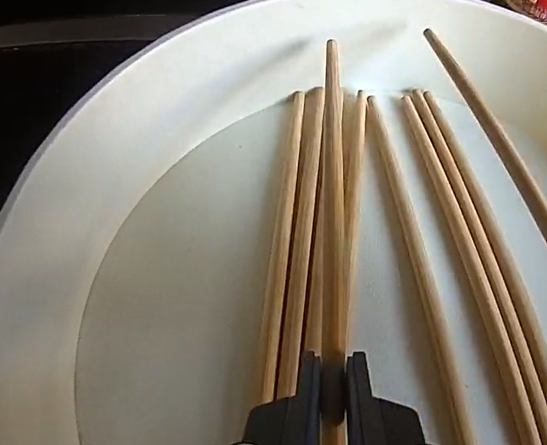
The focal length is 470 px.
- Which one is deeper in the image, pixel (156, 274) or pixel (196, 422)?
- pixel (156, 274)
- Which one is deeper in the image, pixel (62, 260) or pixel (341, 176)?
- pixel (341, 176)
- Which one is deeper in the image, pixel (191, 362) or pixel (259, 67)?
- pixel (259, 67)
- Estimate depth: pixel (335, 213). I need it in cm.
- 18 cm
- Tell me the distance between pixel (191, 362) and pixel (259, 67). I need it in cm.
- 12 cm
